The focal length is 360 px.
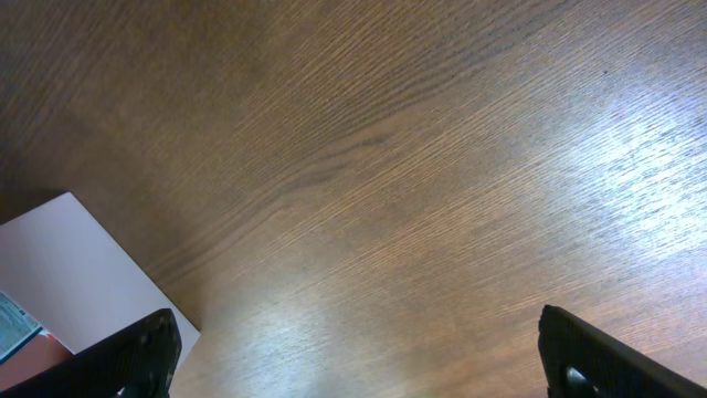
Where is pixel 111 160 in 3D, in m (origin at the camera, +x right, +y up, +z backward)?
(-0.203, 0.031, -0.301)

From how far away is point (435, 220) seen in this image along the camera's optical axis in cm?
28.0

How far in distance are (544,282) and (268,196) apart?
235 mm

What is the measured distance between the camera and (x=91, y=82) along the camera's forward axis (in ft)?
0.890

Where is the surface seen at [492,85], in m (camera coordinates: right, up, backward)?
(0.091, 0.072, -0.230)

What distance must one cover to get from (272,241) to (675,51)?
0.304 meters

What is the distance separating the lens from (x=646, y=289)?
0.278 m

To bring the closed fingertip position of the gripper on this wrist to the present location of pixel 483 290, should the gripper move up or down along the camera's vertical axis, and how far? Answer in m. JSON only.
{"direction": "down", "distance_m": 0.044}

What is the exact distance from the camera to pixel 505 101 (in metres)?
0.233

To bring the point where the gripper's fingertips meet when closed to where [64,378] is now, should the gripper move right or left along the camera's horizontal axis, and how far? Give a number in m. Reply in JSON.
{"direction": "left", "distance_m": 0.049}

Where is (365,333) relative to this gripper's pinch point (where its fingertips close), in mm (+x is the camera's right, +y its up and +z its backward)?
(15, -96, -252)

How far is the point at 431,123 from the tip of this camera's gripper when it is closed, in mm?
183

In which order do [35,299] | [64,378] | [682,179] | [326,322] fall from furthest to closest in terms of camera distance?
[326,322] → [35,299] → [682,179] → [64,378]

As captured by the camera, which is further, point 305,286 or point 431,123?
point 305,286

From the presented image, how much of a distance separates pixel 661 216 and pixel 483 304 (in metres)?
0.144

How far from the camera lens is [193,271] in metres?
0.344

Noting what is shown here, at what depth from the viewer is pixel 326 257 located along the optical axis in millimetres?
312

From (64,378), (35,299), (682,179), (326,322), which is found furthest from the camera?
(326,322)

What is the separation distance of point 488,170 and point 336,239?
13.2 centimetres

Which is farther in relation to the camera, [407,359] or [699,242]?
[407,359]

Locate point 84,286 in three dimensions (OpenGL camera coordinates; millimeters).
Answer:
(-225, -75, -300)

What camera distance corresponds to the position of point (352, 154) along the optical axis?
0.871 ft

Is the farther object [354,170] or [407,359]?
[407,359]

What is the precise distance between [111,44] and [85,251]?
178 millimetres

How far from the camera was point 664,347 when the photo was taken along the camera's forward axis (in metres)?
0.301

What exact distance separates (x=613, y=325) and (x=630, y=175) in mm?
139

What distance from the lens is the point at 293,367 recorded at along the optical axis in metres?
0.387
